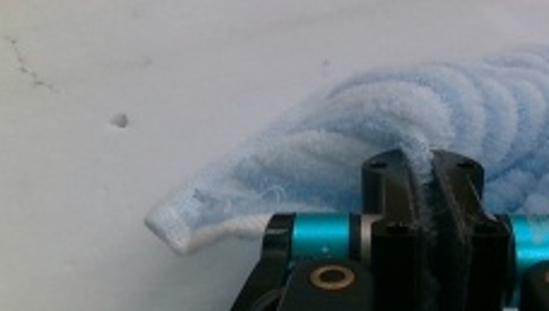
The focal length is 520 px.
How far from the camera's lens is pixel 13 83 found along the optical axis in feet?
0.673

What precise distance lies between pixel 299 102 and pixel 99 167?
74mm

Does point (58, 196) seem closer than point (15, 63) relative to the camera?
Yes

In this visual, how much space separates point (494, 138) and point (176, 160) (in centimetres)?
10.4

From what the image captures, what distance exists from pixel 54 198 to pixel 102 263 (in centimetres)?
2.9

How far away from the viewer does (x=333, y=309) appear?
0.063 m

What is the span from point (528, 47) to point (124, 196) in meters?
0.195

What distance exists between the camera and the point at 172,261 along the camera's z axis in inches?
6.22

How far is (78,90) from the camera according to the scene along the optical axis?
8.05 inches

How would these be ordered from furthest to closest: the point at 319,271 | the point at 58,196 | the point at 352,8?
the point at 352,8 > the point at 58,196 > the point at 319,271

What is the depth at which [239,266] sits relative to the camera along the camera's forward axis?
156 millimetres

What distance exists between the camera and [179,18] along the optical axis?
0.780ft

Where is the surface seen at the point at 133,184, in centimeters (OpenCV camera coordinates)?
(-4.4, 0.9, 17.6)

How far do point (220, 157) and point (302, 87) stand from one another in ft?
0.159

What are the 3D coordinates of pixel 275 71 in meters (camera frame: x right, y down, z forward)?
(0.001, -0.034, 0.218)

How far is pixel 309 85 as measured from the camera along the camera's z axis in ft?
0.700

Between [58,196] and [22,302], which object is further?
[58,196]

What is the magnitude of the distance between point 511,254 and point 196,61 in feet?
0.549

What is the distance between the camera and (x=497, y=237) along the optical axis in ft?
0.241

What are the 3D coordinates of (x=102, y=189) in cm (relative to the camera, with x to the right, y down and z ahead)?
(-5.3, 1.1, 17.5)

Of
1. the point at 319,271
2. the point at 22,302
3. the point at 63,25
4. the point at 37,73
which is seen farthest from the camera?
the point at 63,25

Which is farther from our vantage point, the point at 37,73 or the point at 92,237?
the point at 37,73

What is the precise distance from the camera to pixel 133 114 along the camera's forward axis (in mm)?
198
